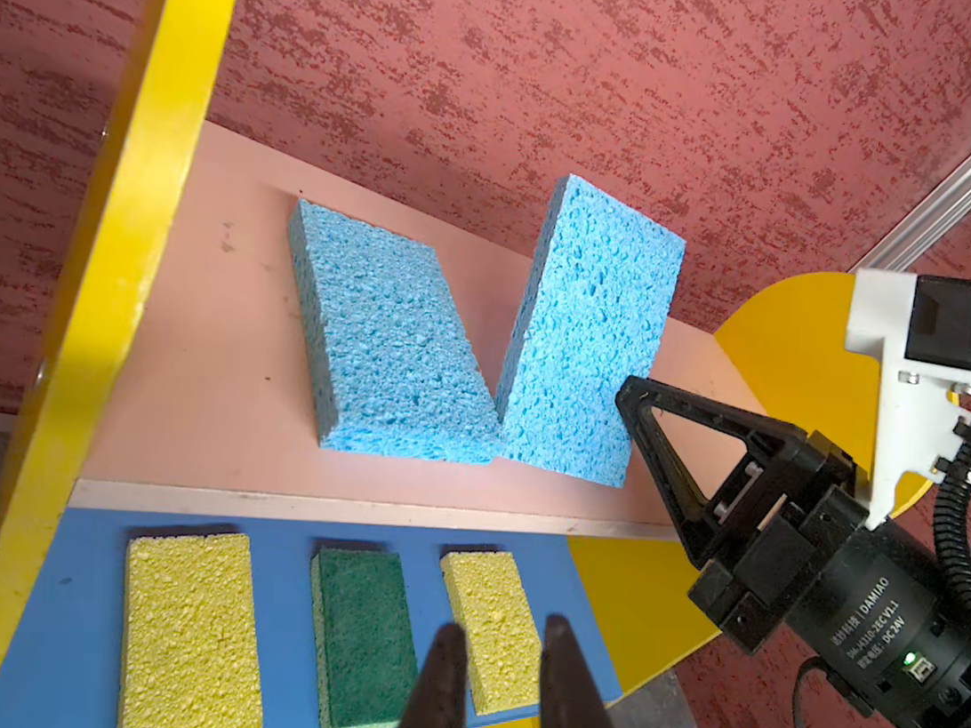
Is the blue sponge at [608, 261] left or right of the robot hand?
Pretty sure it's right.
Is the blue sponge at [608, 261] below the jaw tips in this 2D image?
No.
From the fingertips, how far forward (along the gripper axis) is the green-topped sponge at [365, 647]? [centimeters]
Roughly 22.3 centimeters ahead of the tips.
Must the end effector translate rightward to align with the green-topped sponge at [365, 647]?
No
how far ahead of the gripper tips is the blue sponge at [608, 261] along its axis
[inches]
7.7 inches.
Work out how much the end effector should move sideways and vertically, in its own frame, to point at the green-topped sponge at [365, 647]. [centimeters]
The gripper should go 9.6 centimeters left and 30.9 centimeters down.
